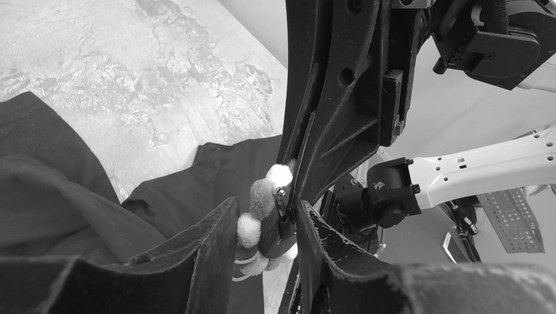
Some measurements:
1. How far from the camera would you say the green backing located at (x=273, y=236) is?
Roughly 0.149 metres.
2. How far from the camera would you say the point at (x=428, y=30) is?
Roughly 0.201 metres.
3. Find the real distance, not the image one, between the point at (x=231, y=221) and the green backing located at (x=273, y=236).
Roughly 0.033 metres.
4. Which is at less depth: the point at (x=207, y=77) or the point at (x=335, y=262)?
The point at (x=335, y=262).
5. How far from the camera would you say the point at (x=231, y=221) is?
Roughly 0.125 metres.
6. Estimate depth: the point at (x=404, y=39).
Roughly 0.156 metres.
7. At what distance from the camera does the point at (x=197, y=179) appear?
Roughly 0.348 metres.
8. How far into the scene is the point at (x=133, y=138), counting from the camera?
Roughly 0.334 metres.
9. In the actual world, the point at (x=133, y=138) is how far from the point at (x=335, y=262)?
Roughly 0.330 metres.
